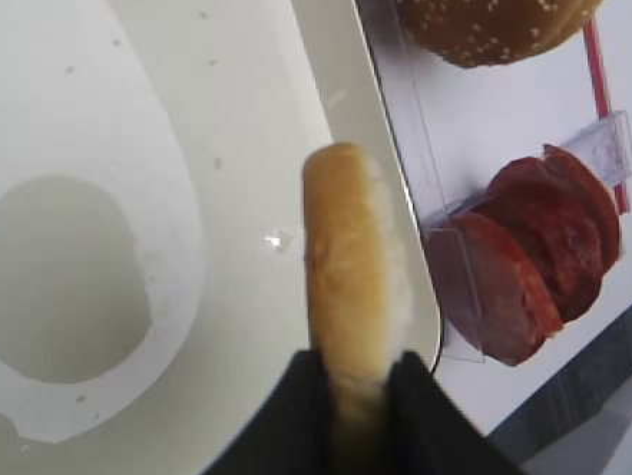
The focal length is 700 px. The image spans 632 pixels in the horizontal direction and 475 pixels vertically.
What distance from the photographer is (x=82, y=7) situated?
0.212m

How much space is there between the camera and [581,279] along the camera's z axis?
11.01 inches

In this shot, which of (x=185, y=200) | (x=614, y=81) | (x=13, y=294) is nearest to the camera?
(x=13, y=294)

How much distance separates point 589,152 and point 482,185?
3.40 inches

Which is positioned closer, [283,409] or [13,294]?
[283,409]

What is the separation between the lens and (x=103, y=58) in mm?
216

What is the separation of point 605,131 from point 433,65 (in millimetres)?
134

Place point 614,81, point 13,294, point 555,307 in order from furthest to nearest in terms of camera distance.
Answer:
point 614,81
point 555,307
point 13,294

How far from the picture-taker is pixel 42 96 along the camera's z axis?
0.676 ft

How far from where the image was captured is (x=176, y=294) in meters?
0.233

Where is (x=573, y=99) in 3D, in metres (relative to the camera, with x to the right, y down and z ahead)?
(0.137, -0.073, 0.368)

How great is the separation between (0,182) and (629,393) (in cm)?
34.3

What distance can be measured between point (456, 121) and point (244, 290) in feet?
0.425

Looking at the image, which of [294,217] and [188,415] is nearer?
[188,415]

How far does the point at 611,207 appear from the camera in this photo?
10.95 inches

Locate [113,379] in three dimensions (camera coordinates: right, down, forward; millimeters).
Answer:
(-62, 44, 222)

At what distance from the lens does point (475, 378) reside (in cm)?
32.9

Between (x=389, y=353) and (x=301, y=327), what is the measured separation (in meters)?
0.158

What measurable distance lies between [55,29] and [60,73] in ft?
0.041

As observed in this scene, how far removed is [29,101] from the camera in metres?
0.204

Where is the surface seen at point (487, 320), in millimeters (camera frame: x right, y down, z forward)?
(69, 33, 278)

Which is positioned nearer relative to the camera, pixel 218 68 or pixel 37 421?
pixel 37 421

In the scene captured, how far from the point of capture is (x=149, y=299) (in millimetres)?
228
